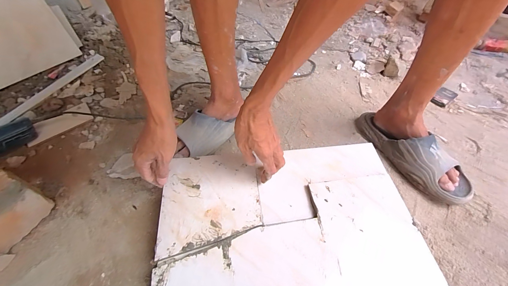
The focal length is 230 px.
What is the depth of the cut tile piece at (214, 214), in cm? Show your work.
Opposite edges: (160, 207), (261, 207)
Physical span ≈ 20.8 cm
Apparent span = 261 - 160 = 101 px
Depth = focal length · physical span / apparent span = 230 · 20.8 / 101 = 47.4 cm
